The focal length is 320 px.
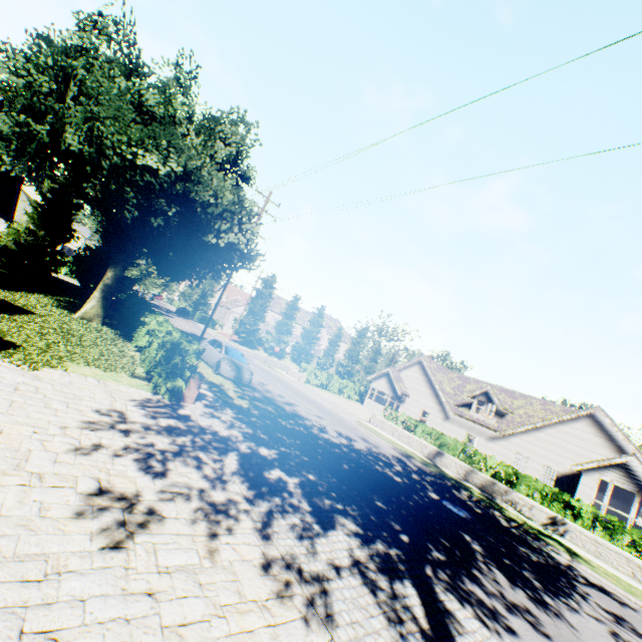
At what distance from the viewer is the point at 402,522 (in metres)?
8.23

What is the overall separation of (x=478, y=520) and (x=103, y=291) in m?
19.6

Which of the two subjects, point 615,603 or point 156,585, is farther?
point 615,603

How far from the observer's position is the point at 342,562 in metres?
5.36

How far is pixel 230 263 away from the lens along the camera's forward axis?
64.3 feet

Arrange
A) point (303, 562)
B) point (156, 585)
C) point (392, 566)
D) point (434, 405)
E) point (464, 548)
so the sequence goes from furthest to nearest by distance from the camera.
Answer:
point (434, 405), point (464, 548), point (392, 566), point (303, 562), point (156, 585)

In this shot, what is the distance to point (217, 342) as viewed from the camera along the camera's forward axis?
60.4 ft

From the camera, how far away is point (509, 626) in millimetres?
5656

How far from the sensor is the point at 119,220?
46.5ft

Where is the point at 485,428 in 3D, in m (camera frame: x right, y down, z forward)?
(14.15, 9.31, 27.70)

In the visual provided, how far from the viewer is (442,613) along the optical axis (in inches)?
203

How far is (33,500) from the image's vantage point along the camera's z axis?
394cm

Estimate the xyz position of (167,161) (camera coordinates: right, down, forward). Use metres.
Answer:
(-5.69, -5.91, 11.85)

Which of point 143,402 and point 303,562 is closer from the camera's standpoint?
point 303,562

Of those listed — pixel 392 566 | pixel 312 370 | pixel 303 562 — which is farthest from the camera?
pixel 312 370

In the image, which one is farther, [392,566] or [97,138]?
[97,138]

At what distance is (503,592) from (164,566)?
7079 millimetres

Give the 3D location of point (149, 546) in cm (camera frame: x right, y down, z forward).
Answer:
(-214, 282, 402)

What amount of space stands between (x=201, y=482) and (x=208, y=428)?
9.66 feet

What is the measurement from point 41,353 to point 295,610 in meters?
9.39

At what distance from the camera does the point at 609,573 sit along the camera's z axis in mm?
11641

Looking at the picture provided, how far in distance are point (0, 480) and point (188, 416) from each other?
16.9 ft

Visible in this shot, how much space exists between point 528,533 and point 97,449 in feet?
49.3
